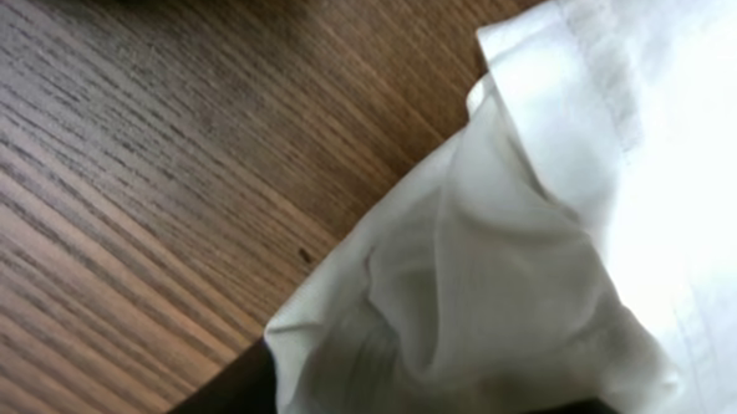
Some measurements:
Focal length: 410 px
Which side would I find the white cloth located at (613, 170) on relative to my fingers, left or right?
Right.

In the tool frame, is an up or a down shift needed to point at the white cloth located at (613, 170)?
Up.

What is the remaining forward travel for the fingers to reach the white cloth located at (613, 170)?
1.2 cm.

